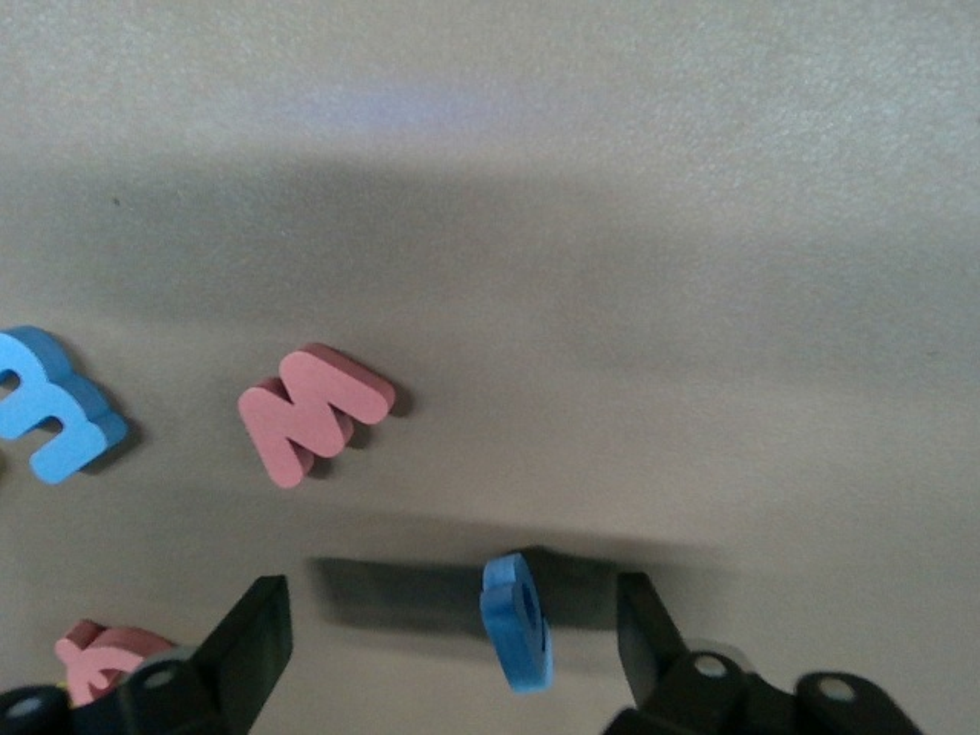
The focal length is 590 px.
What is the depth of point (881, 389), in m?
0.128
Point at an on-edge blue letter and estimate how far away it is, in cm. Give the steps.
Position in the image: (518, 622)
Opposite edges: (495, 560), (537, 691)
Size in pixels = sqrt((537 - 495)^2 + (691 - 560)^2) = 138 px
Physical size: about 3.0 cm
Depth = focal length * physical size / size in pixels = 590 * 3.0 / 138 = 12.8 cm
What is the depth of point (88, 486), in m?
0.155
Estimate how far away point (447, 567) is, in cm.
15.2
